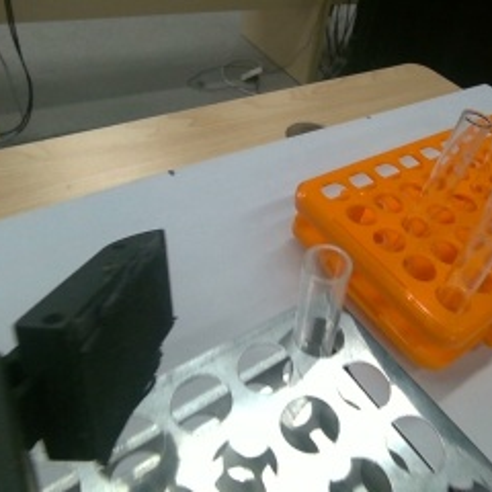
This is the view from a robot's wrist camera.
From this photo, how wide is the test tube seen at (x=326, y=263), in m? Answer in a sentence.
The real-world width of the test tube seen at (x=326, y=263) is close to 0.014 m.
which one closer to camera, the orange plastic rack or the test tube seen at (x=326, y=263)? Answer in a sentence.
The nearer to the camera, of the orange plastic rack and the test tube seen at (x=326, y=263), is the test tube.
